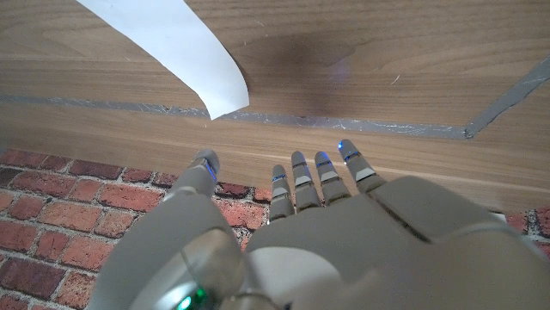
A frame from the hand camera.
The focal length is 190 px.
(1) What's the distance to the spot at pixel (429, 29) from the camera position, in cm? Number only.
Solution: 13.9
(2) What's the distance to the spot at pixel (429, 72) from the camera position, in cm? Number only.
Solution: 16.5
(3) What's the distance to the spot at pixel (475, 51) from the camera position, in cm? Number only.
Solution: 14.5
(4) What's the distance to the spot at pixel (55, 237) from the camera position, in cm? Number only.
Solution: 49.8
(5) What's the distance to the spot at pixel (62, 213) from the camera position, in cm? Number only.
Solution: 52.6
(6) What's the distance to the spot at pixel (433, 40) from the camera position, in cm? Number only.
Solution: 14.4
